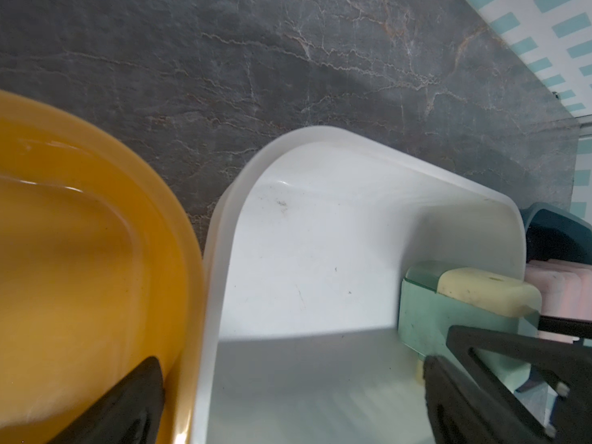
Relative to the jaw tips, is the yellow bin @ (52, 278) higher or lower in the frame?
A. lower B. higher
B

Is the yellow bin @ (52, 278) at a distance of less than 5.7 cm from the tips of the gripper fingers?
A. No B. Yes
A

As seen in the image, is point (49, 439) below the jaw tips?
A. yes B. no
A

